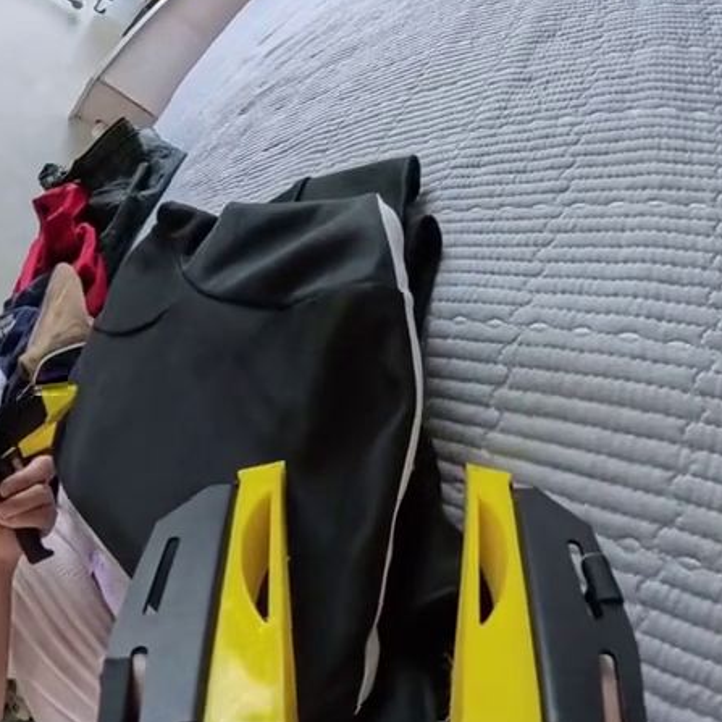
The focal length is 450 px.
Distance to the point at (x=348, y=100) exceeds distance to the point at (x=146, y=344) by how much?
~14.2 centimeters

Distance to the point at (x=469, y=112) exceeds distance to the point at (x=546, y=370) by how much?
~11.4 centimeters

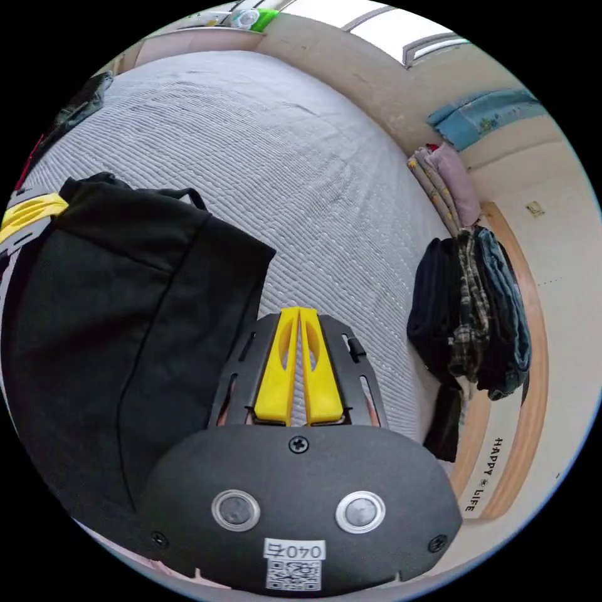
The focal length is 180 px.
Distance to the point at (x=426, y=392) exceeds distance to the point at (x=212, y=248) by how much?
~26.5 centimeters

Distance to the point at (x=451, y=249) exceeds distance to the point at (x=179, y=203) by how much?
~24.9 centimeters

